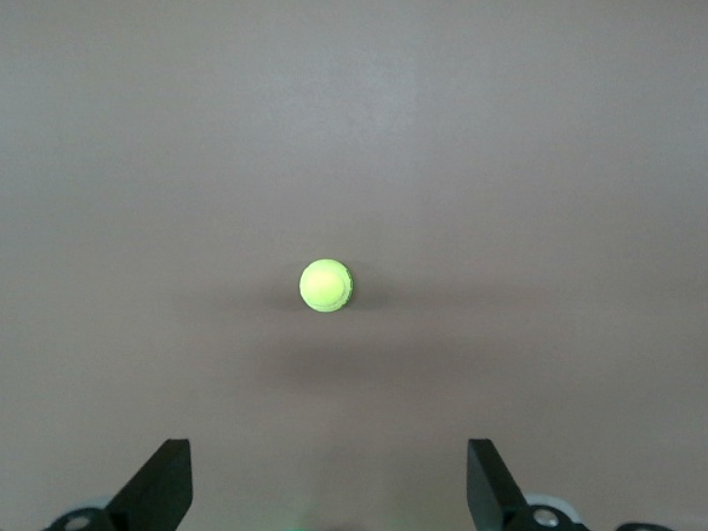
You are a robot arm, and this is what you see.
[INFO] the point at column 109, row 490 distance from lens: 27 in
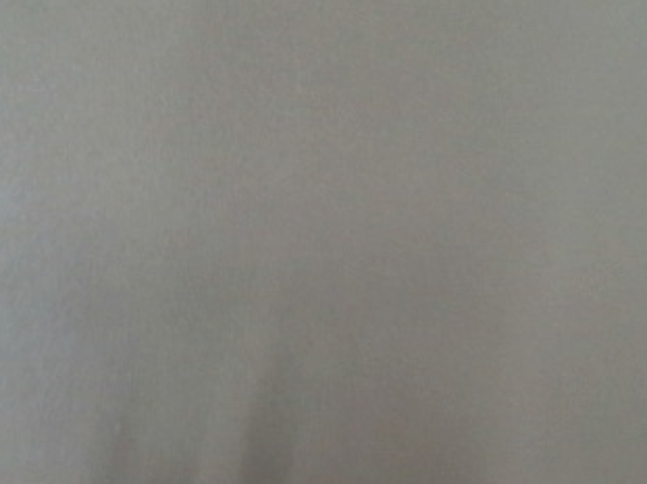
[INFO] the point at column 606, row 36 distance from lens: 9 in
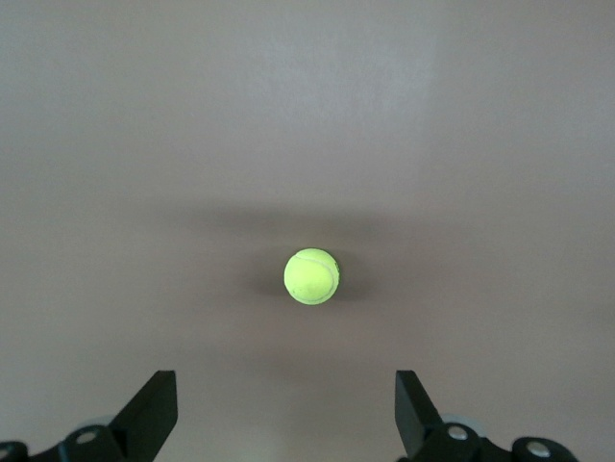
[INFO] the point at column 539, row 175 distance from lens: 18 in
